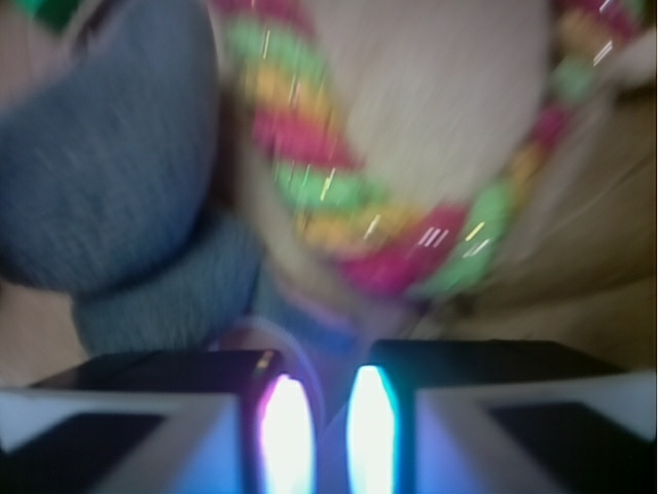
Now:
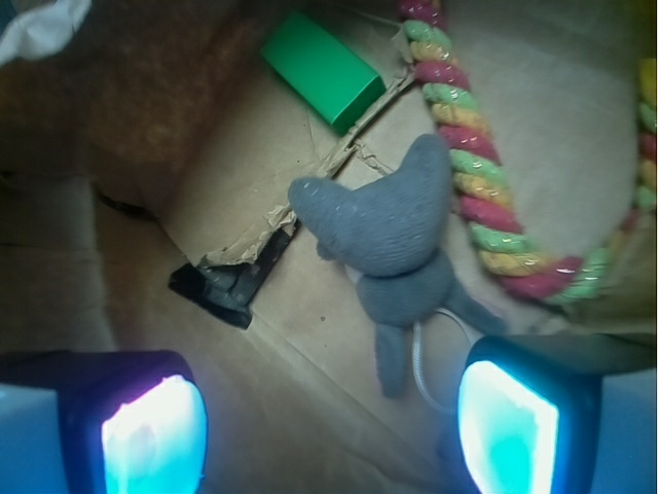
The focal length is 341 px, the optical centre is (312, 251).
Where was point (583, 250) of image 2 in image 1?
[466, 191]
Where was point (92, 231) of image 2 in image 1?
out of view
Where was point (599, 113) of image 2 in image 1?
out of view
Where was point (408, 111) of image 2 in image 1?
out of view
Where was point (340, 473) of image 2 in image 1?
out of view
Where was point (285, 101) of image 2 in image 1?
out of view
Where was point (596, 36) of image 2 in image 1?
out of view
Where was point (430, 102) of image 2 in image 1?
out of view
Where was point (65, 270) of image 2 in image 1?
out of view
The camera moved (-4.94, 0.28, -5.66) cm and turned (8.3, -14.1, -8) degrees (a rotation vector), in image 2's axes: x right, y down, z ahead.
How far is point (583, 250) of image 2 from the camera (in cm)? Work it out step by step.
In image 1: (466, 191)
Lens distortion: too large to triangulate
Estimated depth ≈ 11.8 cm
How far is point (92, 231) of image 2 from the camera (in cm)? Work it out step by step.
In image 1: out of view, so can't triangulate
Estimated depth ≈ 13.6 cm
